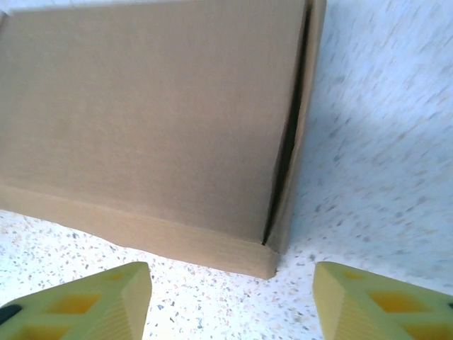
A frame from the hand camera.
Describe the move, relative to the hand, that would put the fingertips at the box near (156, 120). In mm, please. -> left: 46, up: 26 and forward: 98
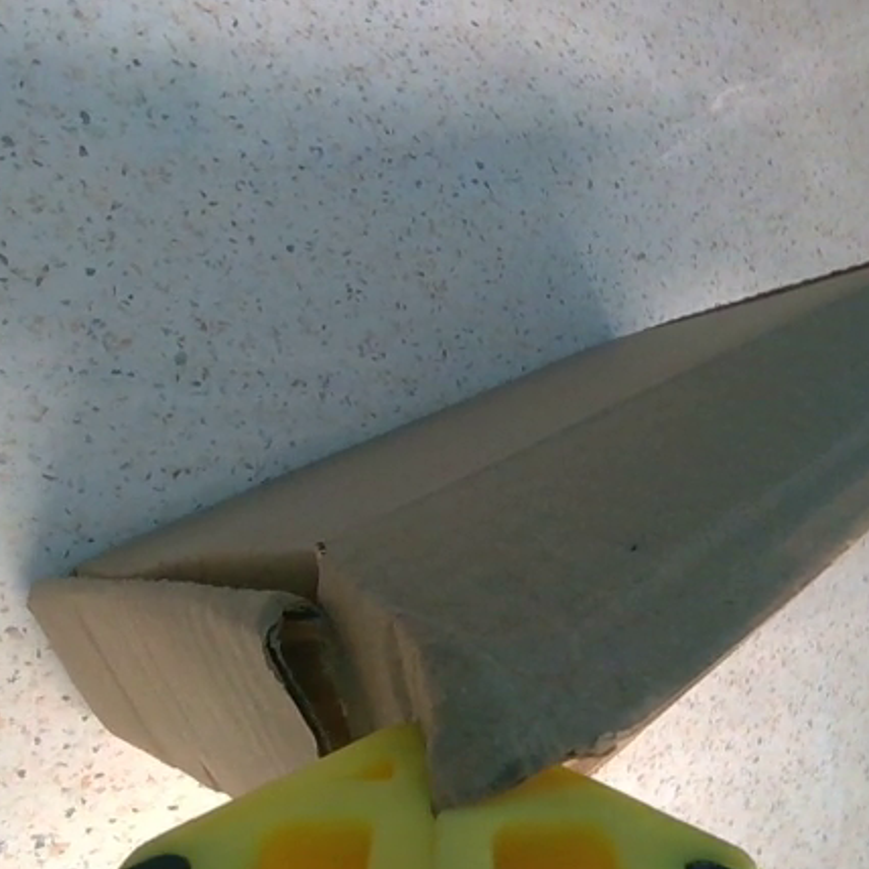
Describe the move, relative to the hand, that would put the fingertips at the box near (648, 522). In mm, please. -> right: 32, up: 13 and forward: 37
